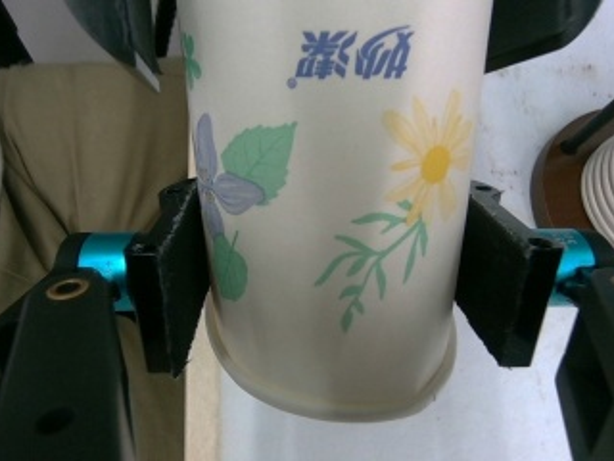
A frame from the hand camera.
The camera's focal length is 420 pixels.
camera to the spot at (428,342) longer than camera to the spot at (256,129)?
Yes
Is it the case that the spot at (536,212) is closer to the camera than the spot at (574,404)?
No
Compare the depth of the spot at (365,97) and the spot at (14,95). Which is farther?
The spot at (14,95)
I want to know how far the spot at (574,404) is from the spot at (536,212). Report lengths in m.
0.160 metres
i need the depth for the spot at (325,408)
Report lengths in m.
0.089 metres
